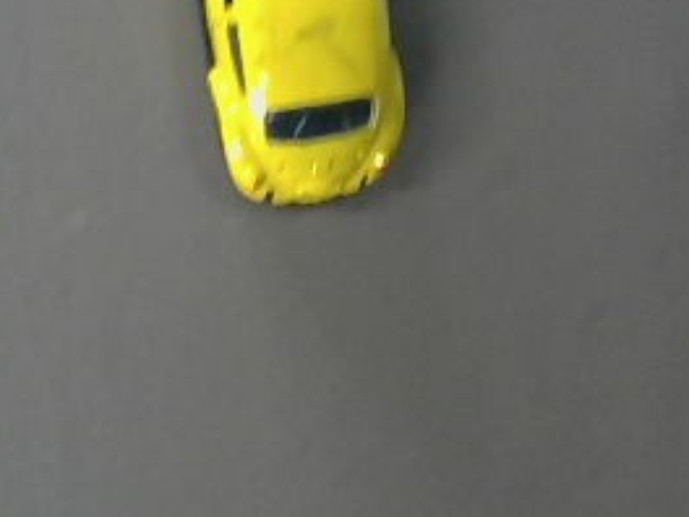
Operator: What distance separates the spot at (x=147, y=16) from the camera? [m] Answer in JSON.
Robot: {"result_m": 0.311}
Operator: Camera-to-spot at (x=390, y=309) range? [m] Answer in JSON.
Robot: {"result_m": 0.331}
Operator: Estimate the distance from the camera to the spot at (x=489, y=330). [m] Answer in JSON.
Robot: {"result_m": 0.336}
